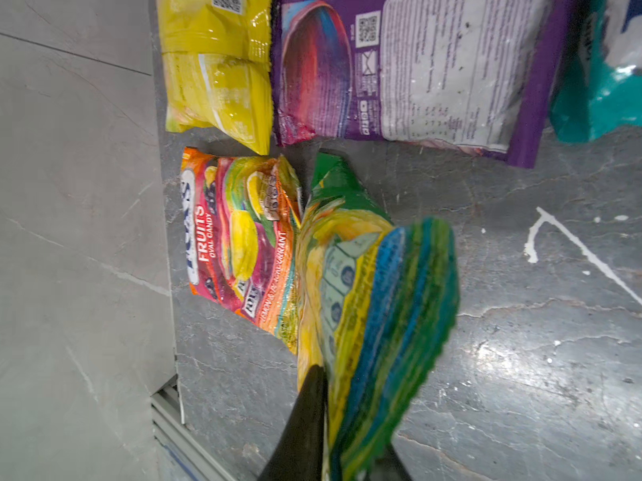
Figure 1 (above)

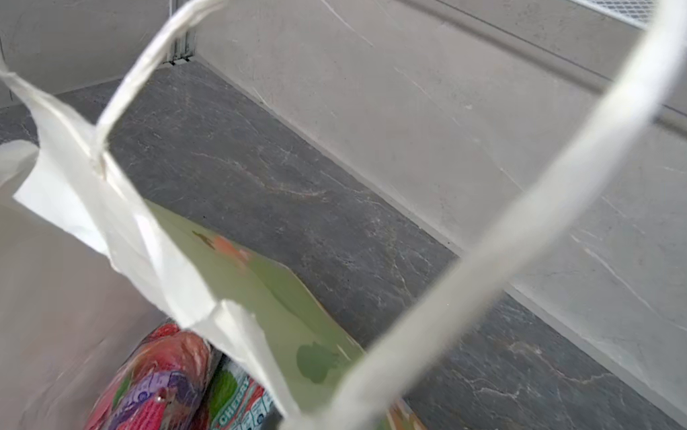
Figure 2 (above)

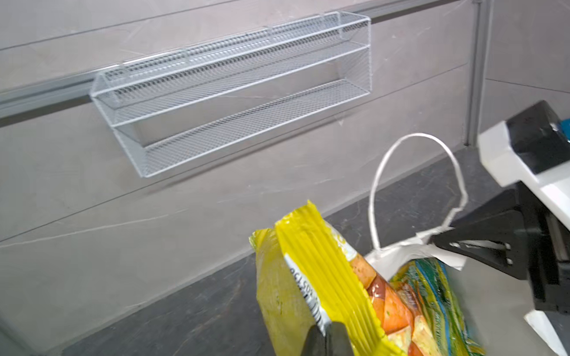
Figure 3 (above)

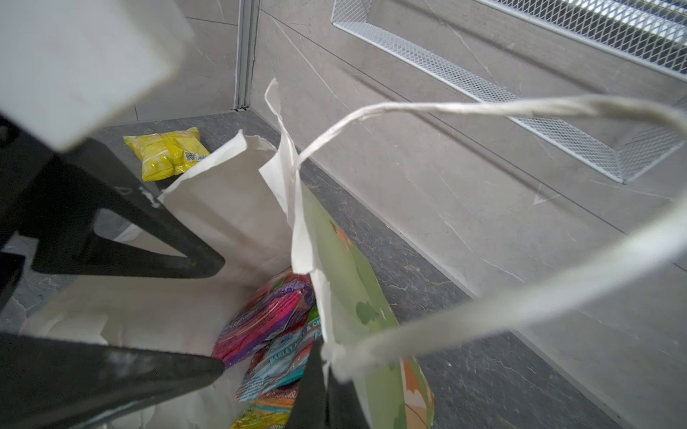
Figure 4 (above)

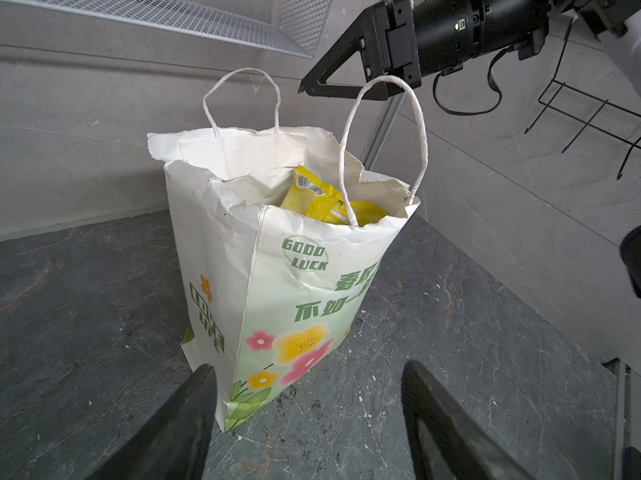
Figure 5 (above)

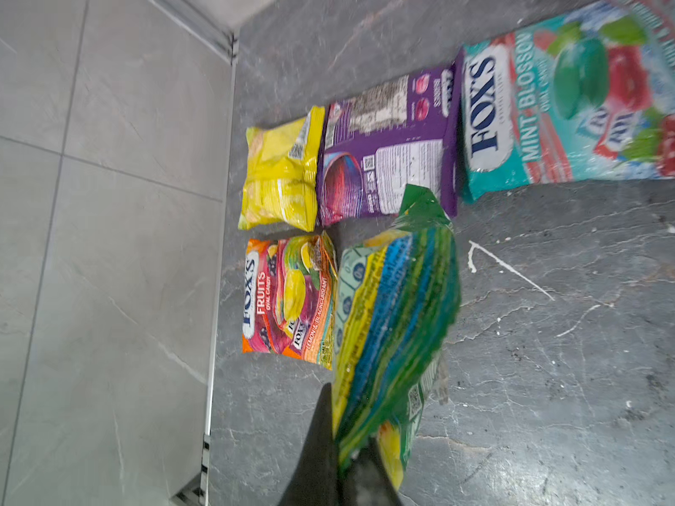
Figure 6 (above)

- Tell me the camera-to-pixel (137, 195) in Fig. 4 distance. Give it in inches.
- 4.2 in
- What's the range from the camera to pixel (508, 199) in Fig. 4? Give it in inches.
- 16.3 in
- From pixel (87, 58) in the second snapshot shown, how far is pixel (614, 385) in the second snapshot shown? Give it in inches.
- 30.5 in
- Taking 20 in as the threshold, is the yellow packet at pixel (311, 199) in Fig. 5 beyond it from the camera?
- No
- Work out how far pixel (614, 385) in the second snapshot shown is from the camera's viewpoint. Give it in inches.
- 18.9 in
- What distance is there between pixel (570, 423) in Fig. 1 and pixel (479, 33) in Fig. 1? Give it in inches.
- 6.8 in
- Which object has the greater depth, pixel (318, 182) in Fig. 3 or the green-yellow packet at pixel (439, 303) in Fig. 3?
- Pixel (318, 182) in Fig. 3
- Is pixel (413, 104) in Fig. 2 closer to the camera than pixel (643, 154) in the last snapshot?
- No
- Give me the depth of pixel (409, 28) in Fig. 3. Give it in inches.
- 25.9 in
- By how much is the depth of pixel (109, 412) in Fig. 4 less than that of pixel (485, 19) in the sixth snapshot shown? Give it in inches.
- 6.8 in
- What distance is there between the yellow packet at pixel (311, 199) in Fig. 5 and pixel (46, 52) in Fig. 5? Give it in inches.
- 13.8 in
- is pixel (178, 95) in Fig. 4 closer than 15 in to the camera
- No
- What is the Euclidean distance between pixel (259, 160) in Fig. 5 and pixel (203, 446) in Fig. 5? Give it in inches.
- 10.2 in
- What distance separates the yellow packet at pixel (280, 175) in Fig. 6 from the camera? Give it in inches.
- 11.9 in
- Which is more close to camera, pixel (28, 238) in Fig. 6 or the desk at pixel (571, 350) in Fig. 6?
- The desk at pixel (571, 350) in Fig. 6
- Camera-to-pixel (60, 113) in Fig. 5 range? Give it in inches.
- 13.2 in
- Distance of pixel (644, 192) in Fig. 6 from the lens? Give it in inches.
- 7.2 in
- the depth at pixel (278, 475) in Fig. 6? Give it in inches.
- 13.1 in
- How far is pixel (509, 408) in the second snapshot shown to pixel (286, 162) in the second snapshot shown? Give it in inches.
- 13.9 in
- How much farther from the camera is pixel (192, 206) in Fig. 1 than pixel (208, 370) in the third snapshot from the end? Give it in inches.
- 5.1 in
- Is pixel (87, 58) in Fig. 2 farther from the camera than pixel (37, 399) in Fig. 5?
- Yes
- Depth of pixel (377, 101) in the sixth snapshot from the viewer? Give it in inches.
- 10.3 in
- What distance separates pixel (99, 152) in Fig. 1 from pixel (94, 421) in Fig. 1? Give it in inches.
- 13.3 in
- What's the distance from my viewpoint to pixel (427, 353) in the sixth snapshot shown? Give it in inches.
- 2.8 in
